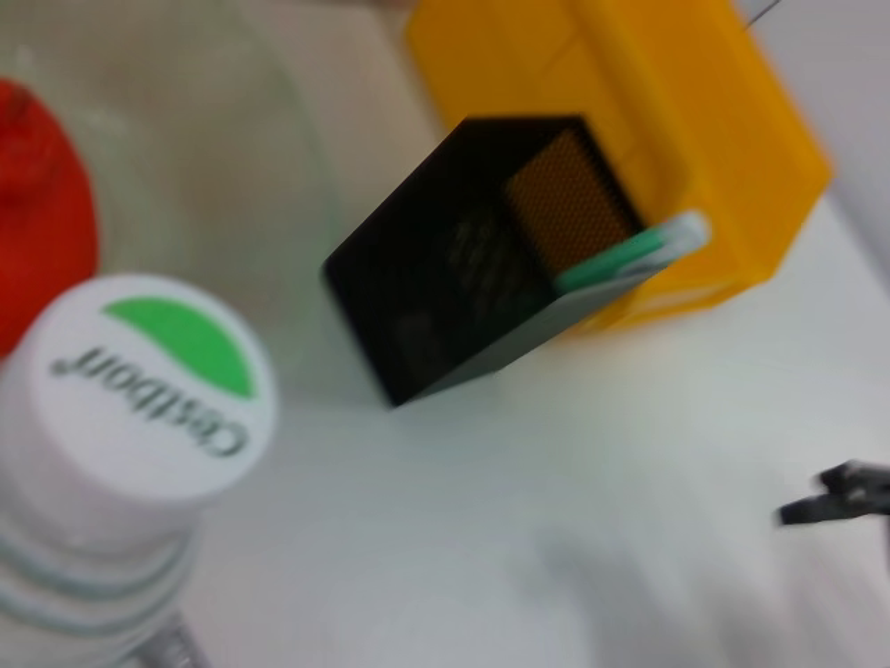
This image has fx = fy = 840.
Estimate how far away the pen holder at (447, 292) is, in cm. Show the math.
Actual size: about 12.4 cm
Opposite edges: (350, 321), (611, 170)
Apparent size = sqrt((611 - 350)^2 + (321 - 170)^2) = 302 px
Distance = focal length * actual size / apparent size = 840 * 12.4 / 302 = 34.5 cm
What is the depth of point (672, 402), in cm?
46.7
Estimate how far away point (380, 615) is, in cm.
30.8
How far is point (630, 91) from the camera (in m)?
0.375
